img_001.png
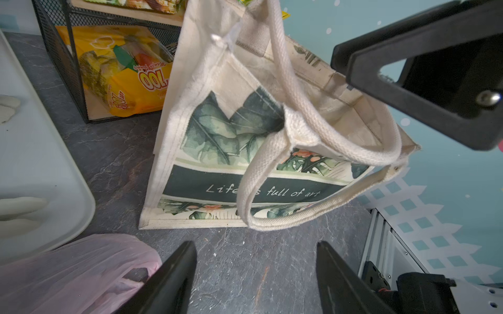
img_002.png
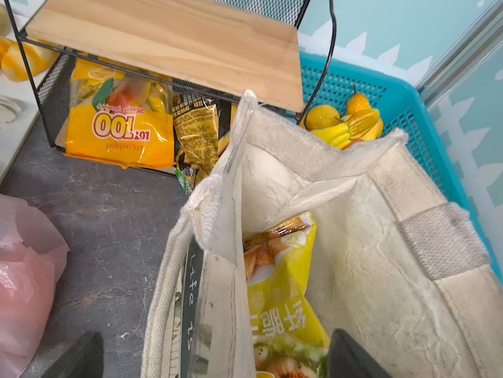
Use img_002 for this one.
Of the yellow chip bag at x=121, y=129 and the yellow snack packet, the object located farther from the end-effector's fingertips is the yellow chip bag.
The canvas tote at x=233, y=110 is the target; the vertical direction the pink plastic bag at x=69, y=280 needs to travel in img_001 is up.
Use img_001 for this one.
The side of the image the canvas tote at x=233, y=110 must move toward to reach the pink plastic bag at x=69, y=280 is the left.
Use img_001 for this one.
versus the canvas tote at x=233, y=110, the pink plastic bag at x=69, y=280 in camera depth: farther
